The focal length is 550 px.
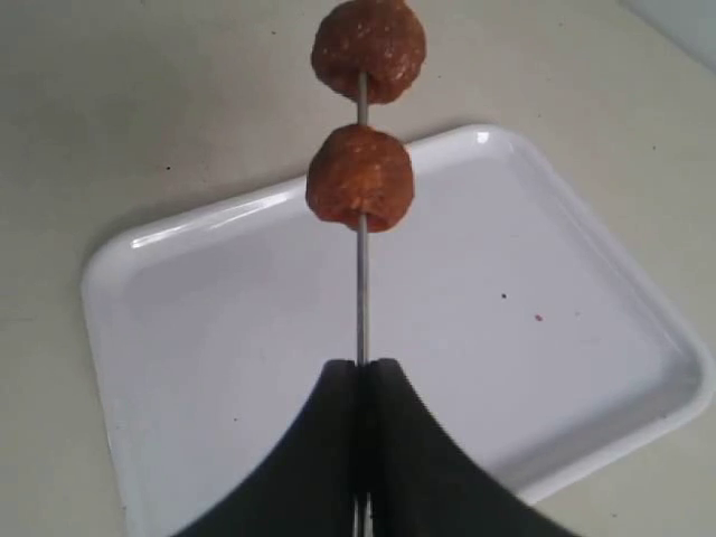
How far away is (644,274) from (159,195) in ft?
0.870

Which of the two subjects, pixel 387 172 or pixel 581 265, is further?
pixel 581 265

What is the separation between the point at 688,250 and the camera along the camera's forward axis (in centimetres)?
30.3

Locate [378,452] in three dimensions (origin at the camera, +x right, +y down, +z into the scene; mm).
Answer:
(3, 33, 88)

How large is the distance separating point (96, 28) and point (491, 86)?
0.281 meters

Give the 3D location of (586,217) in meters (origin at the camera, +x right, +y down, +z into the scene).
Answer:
(0.127, -0.016, 0.307)

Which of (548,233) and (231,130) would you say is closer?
(548,233)

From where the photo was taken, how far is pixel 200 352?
26.0cm

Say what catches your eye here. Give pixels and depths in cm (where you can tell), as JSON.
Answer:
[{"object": "metal skewer", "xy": [360, 292]}, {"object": "white tray", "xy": [203, 336], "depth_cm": 26.5}, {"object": "dates", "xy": [360, 178], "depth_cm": 11.1}]

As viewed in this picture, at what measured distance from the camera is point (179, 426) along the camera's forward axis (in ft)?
0.792

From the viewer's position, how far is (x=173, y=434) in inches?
9.43

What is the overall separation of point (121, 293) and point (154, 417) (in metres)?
0.068

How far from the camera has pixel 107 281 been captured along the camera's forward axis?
10.93 inches

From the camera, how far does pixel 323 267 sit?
288 mm

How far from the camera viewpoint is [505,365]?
0.261 meters

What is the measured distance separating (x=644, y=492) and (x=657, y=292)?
9.8 cm

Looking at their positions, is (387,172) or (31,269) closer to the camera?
(387,172)

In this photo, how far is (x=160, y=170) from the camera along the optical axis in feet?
1.060
